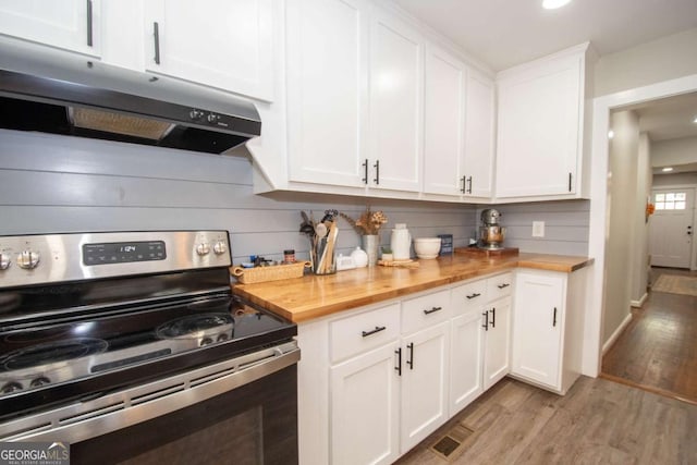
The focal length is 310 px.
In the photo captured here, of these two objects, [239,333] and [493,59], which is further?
[493,59]

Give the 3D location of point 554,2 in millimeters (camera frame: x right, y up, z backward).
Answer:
(1069, 1190, -1586)

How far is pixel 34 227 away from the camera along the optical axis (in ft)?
3.30

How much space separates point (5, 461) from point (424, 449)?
1558 mm

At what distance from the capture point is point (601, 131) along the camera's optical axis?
2.17 meters

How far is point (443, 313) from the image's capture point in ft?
5.02

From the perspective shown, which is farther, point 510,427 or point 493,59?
point 493,59

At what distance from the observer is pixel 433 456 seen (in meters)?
1.49

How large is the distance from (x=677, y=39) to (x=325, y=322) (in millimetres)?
2759

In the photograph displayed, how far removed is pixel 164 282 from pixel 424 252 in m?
1.61

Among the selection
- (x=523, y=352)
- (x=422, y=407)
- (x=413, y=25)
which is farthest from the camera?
(x=523, y=352)

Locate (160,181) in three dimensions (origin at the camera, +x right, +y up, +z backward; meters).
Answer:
(-0.76, 0.21, -1.23)

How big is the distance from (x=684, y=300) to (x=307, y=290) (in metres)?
5.72

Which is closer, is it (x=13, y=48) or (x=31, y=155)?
(x=13, y=48)

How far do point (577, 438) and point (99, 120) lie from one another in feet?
8.40

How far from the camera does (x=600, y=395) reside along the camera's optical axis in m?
2.02

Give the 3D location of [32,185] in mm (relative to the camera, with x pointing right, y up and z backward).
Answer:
(-1039, 154, -1006)

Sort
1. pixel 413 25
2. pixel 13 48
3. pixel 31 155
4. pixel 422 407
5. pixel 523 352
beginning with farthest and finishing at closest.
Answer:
pixel 523 352, pixel 413 25, pixel 422 407, pixel 31 155, pixel 13 48

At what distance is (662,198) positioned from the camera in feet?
22.7

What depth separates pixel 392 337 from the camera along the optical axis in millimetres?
1287

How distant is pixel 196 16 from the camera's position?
3.40 feet

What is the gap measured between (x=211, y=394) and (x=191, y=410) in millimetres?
51

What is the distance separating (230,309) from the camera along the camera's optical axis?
112cm
